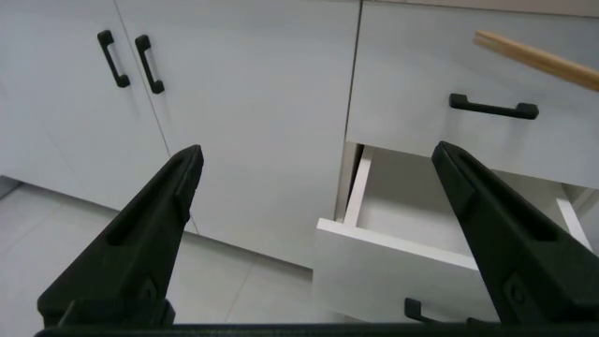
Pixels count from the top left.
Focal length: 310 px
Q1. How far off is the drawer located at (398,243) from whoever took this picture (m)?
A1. 0.363 m

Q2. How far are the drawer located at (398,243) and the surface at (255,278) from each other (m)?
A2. 0.582 m

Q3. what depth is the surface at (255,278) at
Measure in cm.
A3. 85.1 cm

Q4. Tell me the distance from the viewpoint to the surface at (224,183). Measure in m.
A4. 0.670 m

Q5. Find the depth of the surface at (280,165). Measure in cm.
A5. 58.5 cm

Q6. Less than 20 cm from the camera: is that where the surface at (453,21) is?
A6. no

